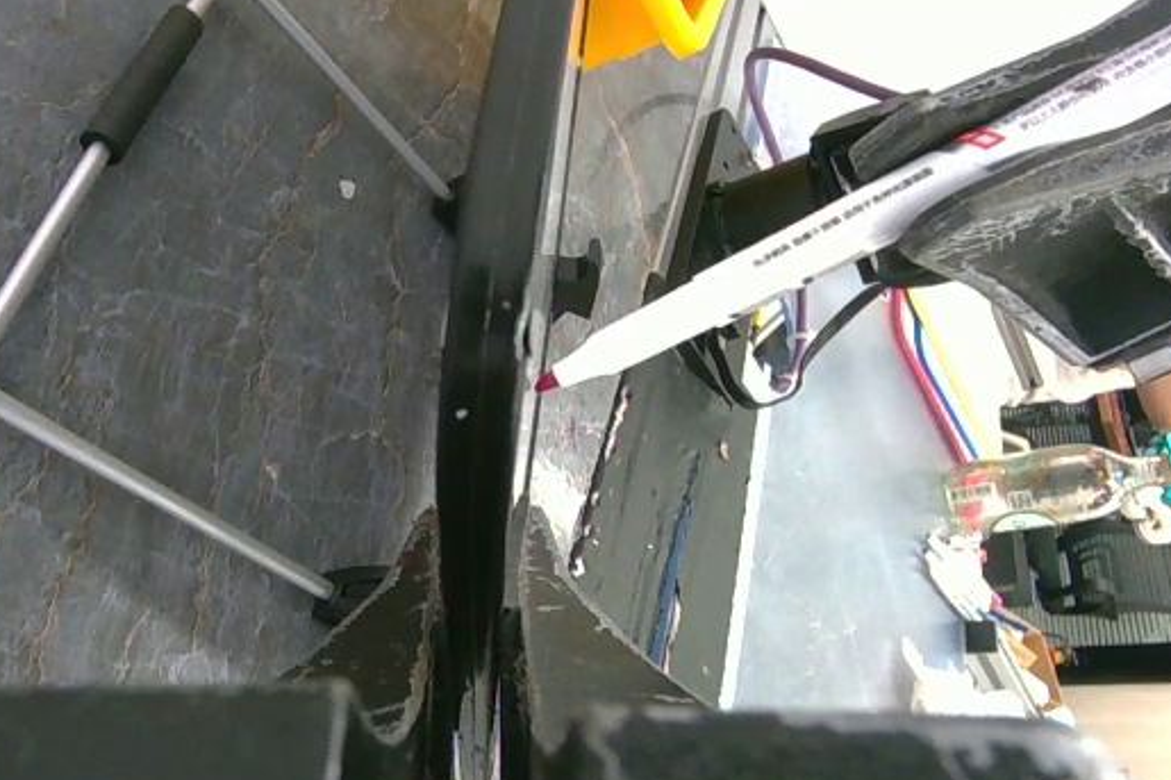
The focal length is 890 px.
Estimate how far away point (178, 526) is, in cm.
21.1
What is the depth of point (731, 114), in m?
0.549
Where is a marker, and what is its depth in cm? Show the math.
Position in the image: (1156, 71)
Endpoints: (864, 187), (893, 242)
Size in the image = sqrt((893 - 864)**2 + (242 - 187)**2) = 62 px
Physical size ~ 1.0 cm
Distance = focal length * physical size / size in the image = 890 * 1.0 / 62 = 14.4 cm
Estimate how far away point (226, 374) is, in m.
0.231
